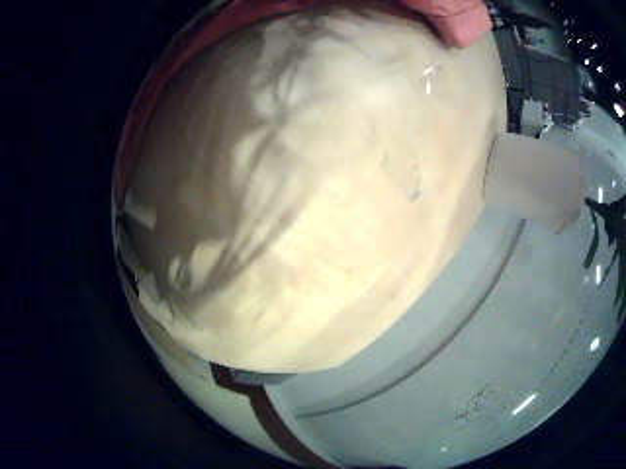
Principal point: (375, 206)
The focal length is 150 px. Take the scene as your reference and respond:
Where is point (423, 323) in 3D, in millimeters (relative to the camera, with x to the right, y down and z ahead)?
(229, 562, 566)

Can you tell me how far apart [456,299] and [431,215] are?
26.26 inches

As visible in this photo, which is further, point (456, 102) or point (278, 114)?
point (456, 102)

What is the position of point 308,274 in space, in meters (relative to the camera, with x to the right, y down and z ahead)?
(-0.051, 0.051, 0.099)

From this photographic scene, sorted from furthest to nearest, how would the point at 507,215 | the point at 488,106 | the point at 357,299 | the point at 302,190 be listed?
the point at 507,215 > the point at 488,106 > the point at 357,299 > the point at 302,190

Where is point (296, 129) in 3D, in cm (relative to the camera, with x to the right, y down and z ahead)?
(-4.0, -3.8, 6.3)

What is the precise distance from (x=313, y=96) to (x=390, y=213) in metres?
0.101

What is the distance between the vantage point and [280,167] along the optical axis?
2.56 inches

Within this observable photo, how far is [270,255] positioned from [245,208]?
0.034 m

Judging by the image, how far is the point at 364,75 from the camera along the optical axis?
69mm

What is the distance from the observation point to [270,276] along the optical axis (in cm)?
8.1

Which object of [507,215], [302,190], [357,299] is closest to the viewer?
[302,190]

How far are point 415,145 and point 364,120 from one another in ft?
0.167

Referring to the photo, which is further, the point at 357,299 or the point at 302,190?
the point at 357,299

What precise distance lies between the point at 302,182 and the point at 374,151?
5.0cm

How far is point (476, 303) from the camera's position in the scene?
1.681 ft

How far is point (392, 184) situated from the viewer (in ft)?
0.375

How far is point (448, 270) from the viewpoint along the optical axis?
2.176 ft

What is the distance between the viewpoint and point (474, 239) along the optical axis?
688mm

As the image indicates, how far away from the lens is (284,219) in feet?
0.248

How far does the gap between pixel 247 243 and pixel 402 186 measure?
117 mm

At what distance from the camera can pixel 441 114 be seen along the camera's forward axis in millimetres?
117

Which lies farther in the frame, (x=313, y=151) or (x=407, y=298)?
(x=407, y=298)
